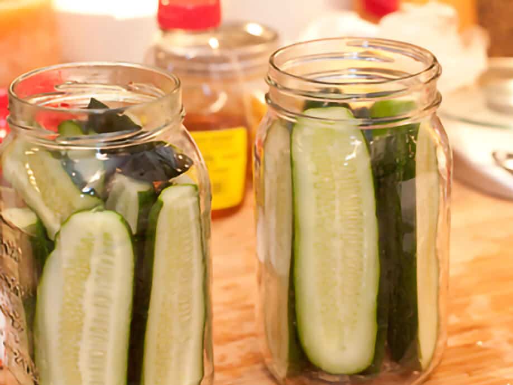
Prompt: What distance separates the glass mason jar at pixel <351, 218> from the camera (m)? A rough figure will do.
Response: 0.65m.

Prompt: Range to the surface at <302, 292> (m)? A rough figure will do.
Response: 0.66m.

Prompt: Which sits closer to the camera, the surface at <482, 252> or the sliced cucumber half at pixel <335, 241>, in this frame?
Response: The sliced cucumber half at pixel <335, 241>.

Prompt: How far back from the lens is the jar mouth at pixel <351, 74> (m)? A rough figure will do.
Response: 0.71m.

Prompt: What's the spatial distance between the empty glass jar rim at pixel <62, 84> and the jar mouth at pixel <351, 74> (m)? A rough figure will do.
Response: 0.15m.

